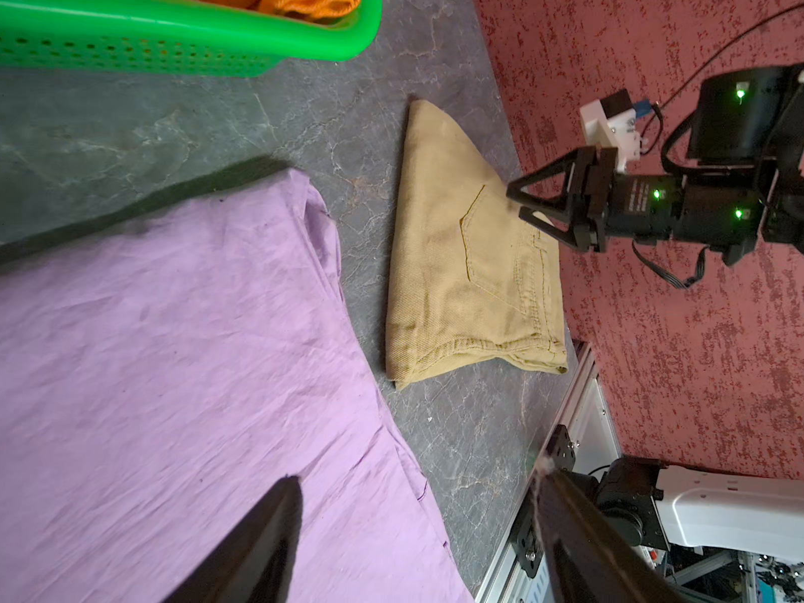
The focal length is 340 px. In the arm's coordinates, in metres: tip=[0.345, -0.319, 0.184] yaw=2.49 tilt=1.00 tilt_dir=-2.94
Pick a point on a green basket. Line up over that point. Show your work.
Green basket: pixel (164, 36)
Where the gripper would land: (235, 432)
Offset right in the picture ≈ -0.066 m
Offset up in the picture ≈ 0.154 m
Picture right, in the arm's axes = (cos(yaw), sin(yaw)) = (cos(2.49), sin(2.49)) = (-0.795, 0.606)
Picture up, in the arm's axes = (-sin(yaw), cos(yaw)) = (-0.606, -0.795)
Move = offset right × picture right + offset up × picture up = -0.066 × (-0.795, 0.606) + 0.154 × (-0.606, -0.795) = (-0.041, -0.162) m
New position = tip + move = (0.345, -0.319) + (-0.041, -0.162) = (0.304, -0.481) m
Distance to move = √((-0.041)² + (-0.162)²) = 0.167 m
Already lined up (within 0.02 m)? 0.167 ≥ 0.02, so no
